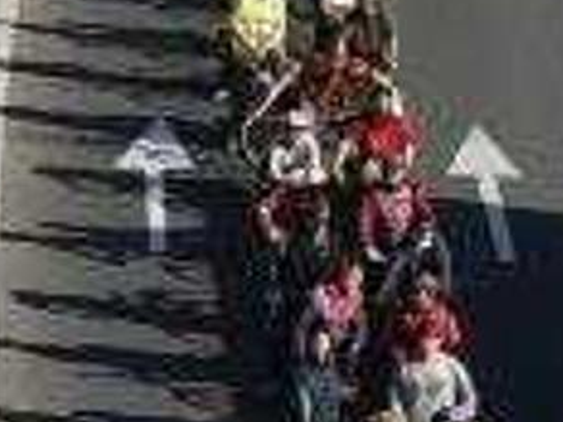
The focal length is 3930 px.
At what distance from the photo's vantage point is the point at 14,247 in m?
34.6

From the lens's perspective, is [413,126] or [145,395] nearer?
[145,395]

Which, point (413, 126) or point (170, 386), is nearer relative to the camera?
point (170, 386)

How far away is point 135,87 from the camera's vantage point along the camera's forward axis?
129 feet

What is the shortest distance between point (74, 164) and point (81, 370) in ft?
18.0

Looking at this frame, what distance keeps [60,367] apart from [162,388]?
95 cm

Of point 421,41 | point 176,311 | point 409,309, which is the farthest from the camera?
point 421,41

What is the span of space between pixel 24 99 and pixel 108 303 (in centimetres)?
605

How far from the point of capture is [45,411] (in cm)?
3088

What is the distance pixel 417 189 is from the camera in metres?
32.1

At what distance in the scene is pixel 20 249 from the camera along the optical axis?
113 ft

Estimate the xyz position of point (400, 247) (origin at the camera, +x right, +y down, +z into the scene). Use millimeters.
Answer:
(933, 288, 30908)

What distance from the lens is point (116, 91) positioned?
3919cm

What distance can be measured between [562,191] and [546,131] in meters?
1.82

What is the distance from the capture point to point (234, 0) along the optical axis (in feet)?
120

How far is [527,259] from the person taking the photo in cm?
3452

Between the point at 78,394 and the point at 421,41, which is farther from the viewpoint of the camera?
the point at 421,41

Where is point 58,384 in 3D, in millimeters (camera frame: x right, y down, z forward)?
(-1780, 1387, 31432)

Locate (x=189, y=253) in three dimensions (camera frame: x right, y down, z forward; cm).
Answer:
(-80, 37, 3452)

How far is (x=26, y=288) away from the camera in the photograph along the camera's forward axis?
33.6m

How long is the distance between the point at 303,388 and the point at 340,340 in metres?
0.46

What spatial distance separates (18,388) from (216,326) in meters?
2.12

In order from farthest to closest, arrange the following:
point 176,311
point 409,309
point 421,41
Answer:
point 421,41 → point 176,311 → point 409,309
